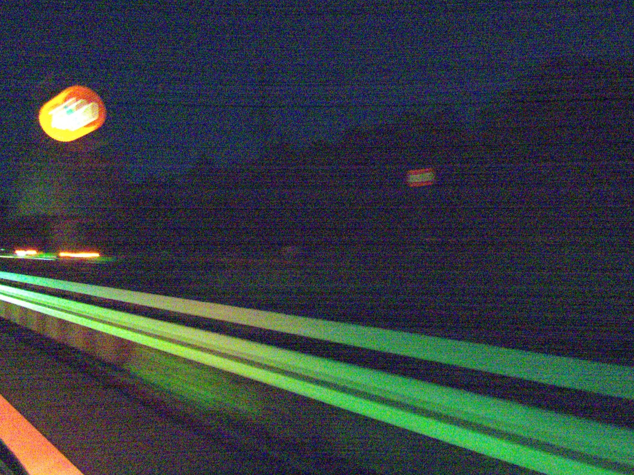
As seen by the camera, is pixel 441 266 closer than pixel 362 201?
Yes

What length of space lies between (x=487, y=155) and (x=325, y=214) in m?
13.0

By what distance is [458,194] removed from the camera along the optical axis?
99.6 ft

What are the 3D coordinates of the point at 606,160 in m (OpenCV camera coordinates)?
(17.10, -4.44, 24.33)

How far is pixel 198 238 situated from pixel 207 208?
11.3 ft

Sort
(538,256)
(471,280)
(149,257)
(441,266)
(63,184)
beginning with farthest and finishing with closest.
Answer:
1. (149,257)
2. (441,266)
3. (538,256)
4. (471,280)
5. (63,184)

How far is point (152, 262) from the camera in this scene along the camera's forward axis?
41.8 metres

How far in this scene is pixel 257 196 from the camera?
38214mm

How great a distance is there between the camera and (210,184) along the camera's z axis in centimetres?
4562

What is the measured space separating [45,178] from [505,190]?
25213 mm

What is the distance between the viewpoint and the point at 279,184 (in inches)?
1520

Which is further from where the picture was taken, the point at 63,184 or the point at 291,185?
the point at 291,185

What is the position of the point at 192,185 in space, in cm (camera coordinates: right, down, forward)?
(-1529, -625, 4812)

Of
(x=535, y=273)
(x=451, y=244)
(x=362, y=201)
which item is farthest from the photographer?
(x=362, y=201)

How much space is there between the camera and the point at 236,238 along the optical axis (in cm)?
4047

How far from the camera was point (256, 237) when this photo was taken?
38.8 meters

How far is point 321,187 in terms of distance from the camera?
112ft

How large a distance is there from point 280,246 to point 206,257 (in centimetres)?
928

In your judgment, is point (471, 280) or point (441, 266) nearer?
point (471, 280)

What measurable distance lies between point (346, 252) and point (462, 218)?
8762 mm

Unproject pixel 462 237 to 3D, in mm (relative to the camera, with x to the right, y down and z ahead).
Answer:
(9328, 3, 26107)

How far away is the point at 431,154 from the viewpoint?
111 ft

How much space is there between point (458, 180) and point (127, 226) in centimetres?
4523
